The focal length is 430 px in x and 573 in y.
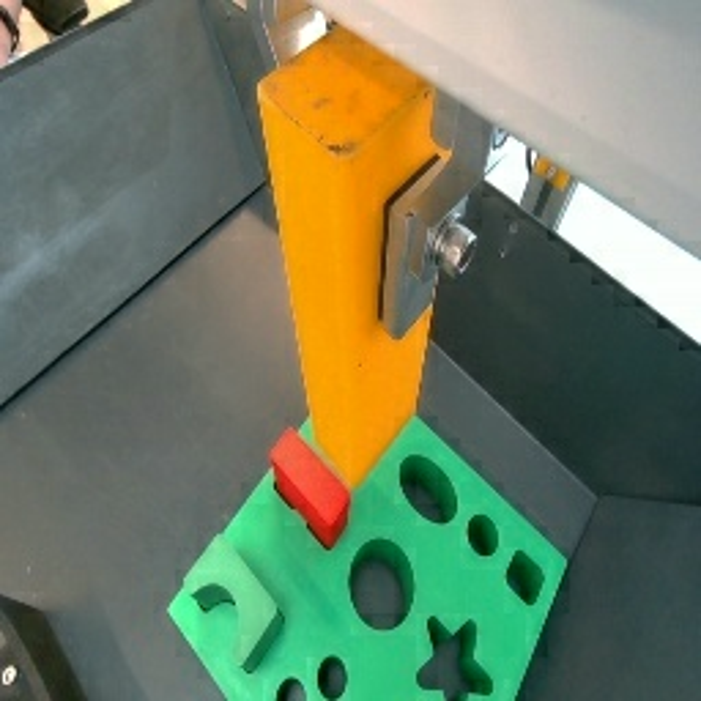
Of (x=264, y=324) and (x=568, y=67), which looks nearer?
(x=568, y=67)

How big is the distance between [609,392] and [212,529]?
0.375 meters

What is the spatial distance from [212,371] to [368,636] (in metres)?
0.263

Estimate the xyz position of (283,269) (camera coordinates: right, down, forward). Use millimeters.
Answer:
(-73, -75, 531)

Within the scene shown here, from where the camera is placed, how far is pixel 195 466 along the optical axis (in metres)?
0.424

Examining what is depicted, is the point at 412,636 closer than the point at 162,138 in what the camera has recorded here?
Yes

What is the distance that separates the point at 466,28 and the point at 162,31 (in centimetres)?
56.2

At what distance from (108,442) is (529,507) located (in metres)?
0.426

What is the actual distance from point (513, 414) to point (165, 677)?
0.377m

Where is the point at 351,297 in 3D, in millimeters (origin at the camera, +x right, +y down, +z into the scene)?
(3, -13, 137)

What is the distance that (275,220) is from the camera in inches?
22.18

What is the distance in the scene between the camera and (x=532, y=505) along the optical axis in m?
0.419

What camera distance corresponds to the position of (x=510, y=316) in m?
0.422

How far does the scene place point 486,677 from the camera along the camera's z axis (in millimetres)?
317

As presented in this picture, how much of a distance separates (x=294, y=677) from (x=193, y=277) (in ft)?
1.168

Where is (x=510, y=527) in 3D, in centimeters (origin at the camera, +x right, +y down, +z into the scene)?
(14.2, 11.2, 36.0)

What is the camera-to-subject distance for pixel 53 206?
46.0 cm

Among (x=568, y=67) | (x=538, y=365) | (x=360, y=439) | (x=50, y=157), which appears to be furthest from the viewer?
(x=50, y=157)

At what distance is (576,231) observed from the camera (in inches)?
22.69

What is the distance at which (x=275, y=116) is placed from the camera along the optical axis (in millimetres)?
114

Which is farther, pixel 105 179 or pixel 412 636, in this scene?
pixel 105 179

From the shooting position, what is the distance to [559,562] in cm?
35.0

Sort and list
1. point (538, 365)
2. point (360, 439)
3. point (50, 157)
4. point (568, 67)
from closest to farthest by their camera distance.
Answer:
point (568, 67), point (360, 439), point (538, 365), point (50, 157)
